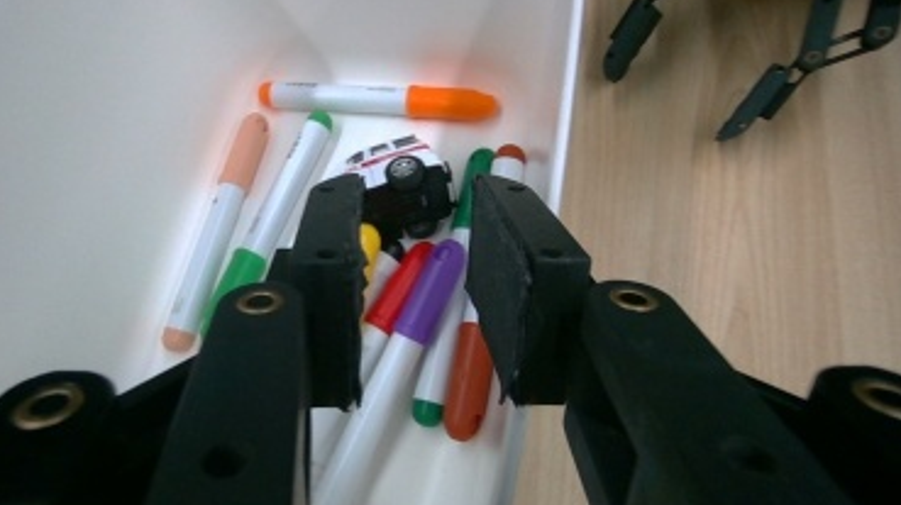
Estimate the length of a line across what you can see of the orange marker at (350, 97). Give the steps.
Real size ≈ 13.2 cm
Endpoints: (259, 92), (496, 106)
Size in the image = √((496 − 259)² + (106 − 92)²) = 237 px
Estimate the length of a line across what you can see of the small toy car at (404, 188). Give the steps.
Real size ≈ 4.7 cm
Endpoints: (387, 142), (424, 238)
Size in the image = √((424 − 387)² + (238 − 142)²) = 103 px
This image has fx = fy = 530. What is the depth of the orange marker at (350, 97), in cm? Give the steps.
Depth = focal length × real size ÷ size in the image = 530 × 13.2 ÷ 237 = 29.5 cm
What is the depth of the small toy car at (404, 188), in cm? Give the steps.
Depth = focal length × real size ÷ size in the image = 530 × 4.7 ÷ 103 = 24.2 cm
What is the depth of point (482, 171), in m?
0.252
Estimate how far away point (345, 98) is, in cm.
28.8
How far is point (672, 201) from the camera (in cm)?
25.8
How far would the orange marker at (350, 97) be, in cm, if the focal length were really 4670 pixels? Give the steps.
Depth = focal length × real size ÷ size in the image = 4670 × 13.2 ÷ 237 = 260.1 cm
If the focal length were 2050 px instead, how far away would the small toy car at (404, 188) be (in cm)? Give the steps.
Depth = focal length × real size ÷ size in the image = 2050 × 4.7 ÷ 103 = 93.5 cm
